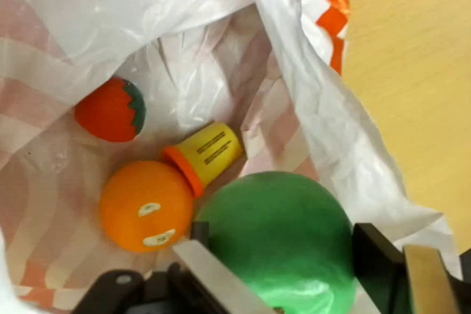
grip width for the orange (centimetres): 8.5
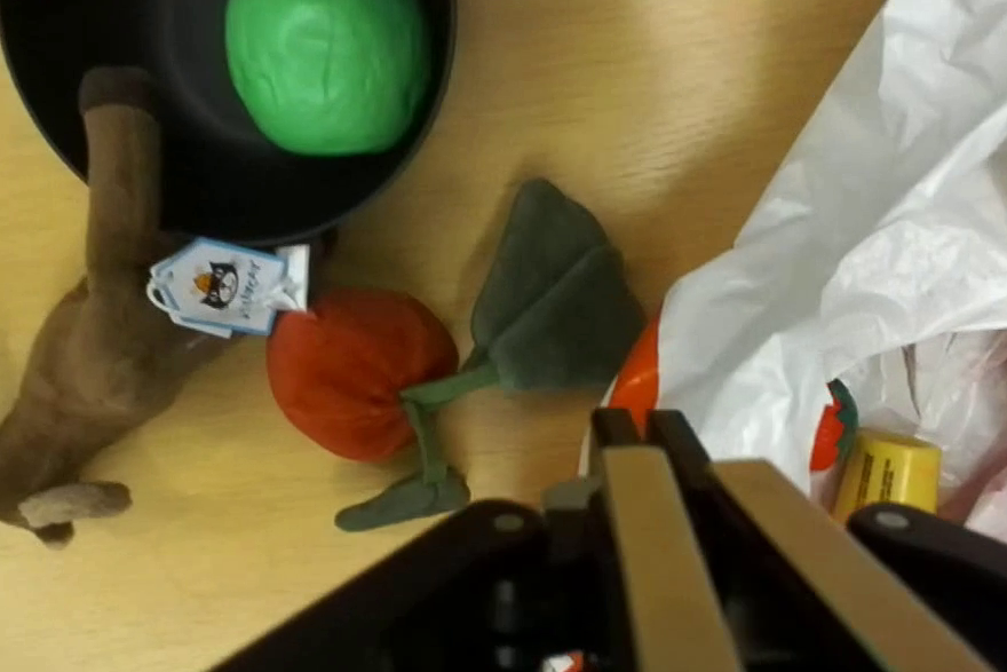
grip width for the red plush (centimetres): 5.9
